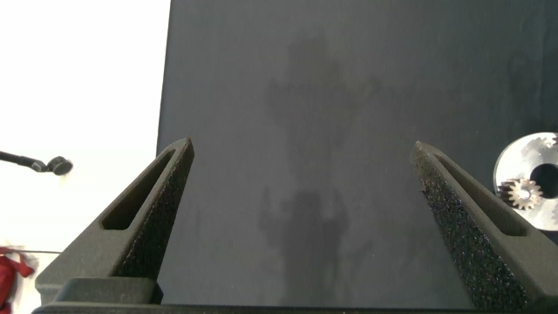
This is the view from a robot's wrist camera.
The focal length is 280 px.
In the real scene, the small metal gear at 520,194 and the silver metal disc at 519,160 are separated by 5 cm, point to point.
